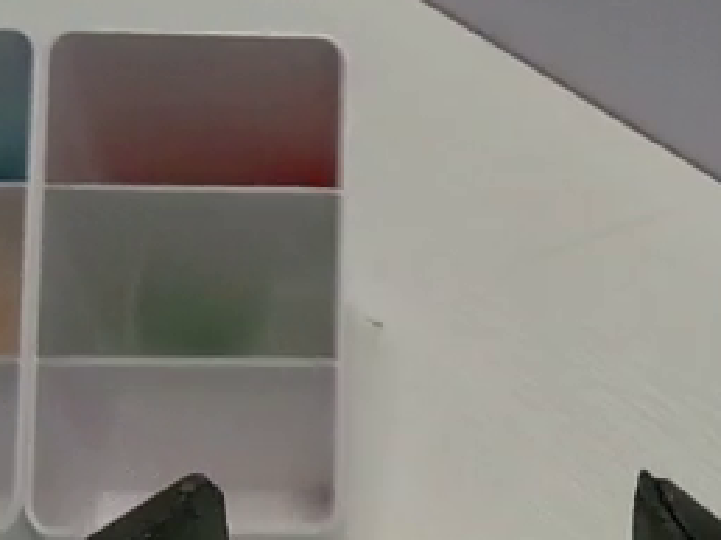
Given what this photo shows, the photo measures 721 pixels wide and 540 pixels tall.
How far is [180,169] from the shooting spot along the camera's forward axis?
408mm

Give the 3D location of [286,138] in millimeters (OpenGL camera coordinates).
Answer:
(-25, 45, -397)

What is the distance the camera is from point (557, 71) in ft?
1.798

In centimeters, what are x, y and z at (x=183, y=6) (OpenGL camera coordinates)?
(-8.9, 13.2, -58.4)

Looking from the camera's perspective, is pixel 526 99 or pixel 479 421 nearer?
pixel 479 421

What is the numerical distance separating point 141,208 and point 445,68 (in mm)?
241

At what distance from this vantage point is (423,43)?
0.569 meters

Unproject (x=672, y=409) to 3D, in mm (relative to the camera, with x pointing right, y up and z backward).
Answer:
(127, -57, -433)

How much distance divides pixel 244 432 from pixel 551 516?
0.122 m

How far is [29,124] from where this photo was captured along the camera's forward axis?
39.6 cm

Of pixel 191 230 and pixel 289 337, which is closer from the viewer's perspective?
pixel 191 230

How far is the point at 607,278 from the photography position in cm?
47.6

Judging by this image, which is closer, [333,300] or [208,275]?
[333,300]

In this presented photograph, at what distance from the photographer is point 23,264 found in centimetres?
34.8

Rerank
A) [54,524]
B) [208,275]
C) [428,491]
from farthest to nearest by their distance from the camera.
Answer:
1. [428,491]
2. [208,275]
3. [54,524]

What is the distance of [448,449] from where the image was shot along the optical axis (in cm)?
42.5

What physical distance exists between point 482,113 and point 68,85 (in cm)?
22.4

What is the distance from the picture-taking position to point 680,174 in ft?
1.682

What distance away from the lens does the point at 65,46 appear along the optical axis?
1.213 ft

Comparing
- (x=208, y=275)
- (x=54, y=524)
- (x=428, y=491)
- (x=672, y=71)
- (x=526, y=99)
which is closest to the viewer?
(x=54, y=524)

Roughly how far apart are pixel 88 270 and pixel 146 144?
52 millimetres

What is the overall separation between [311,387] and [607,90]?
260mm
